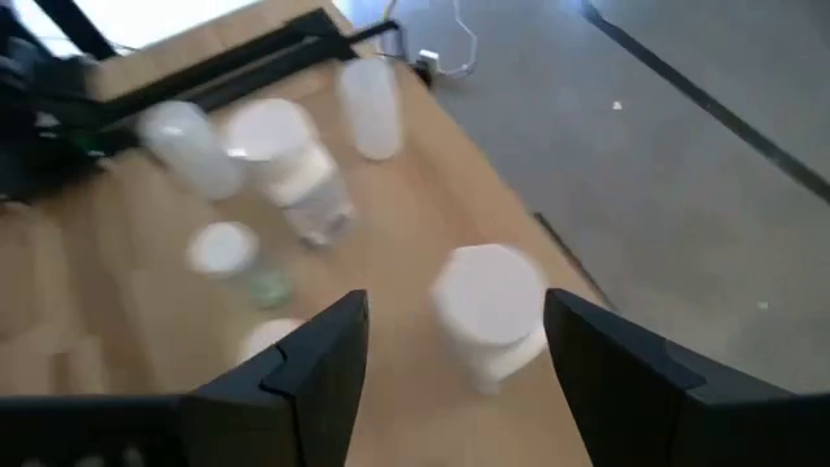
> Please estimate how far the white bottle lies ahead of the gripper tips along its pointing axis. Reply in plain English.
Roughly 1.4 inches ahead of the tips.
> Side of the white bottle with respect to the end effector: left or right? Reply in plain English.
I'm going with right.
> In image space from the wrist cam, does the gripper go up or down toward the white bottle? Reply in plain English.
Shift down, then it points at the white bottle.
